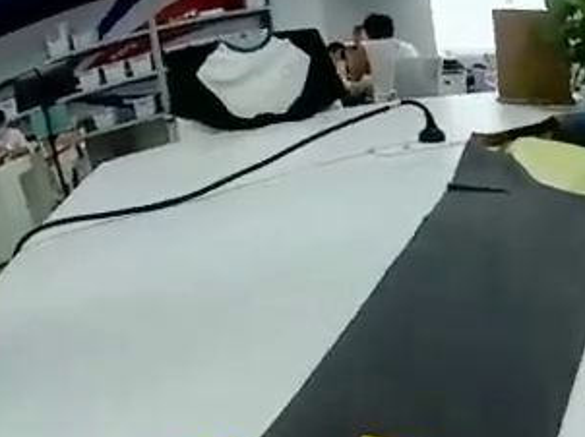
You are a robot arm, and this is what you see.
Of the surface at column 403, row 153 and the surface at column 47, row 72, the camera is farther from the surface at column 47, row 72.
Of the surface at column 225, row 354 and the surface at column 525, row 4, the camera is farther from the surface at column 525, row 4.
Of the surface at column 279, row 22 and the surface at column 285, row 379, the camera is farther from the surface at column 279, row 22.
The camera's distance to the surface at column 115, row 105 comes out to 15.1 ft.
